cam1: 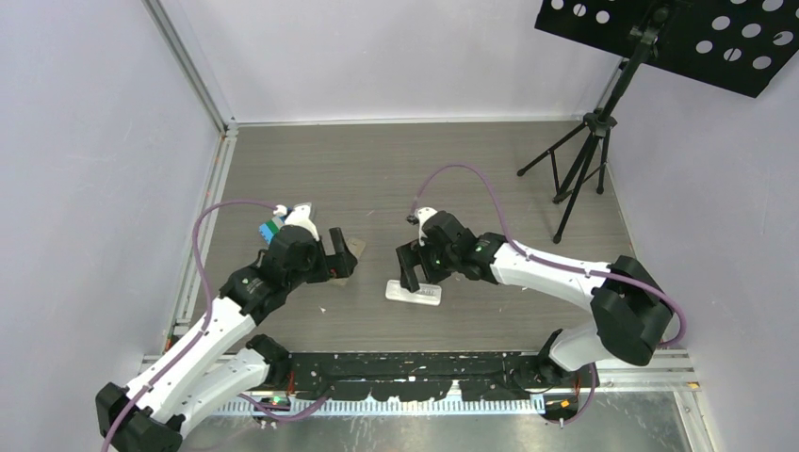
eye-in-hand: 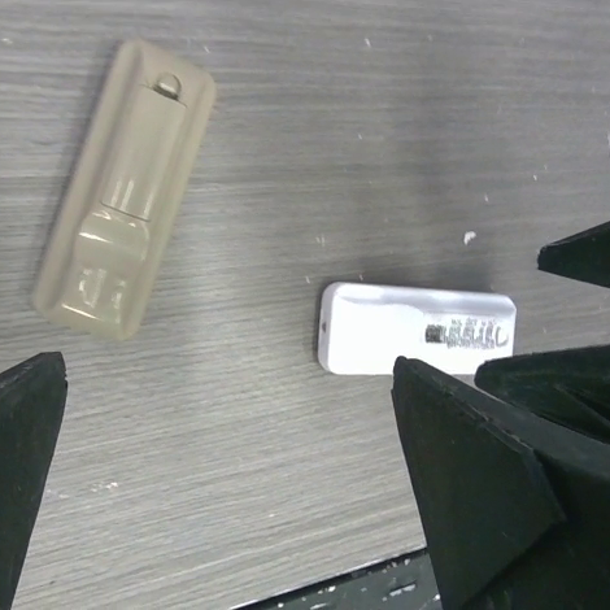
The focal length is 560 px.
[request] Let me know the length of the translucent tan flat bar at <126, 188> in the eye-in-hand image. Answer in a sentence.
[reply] At its longest, the translucent tan flat bar at <126, 188> in the eye-in-hand image measures roughly 12.9 centimeters.
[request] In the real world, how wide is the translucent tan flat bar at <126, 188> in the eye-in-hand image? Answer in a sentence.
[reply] The breadth of the translucent tan flat bar at <126, 188> in the eye-in-hand image is about 4.9 centimeters.
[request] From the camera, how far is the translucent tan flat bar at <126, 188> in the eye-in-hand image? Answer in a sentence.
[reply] The translucent tan flat bar at <126, 188> in the eye-in-hand image has a depth from the camera of 24.5 centimeters.
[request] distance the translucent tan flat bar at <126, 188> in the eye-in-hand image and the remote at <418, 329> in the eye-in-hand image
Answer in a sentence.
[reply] As the crow flies, the translucent tan flat bar at <126, 188> in the eye-in-hand image to the remote at <418, 329> in the eye-in-hand image is 17.5 centimeters.
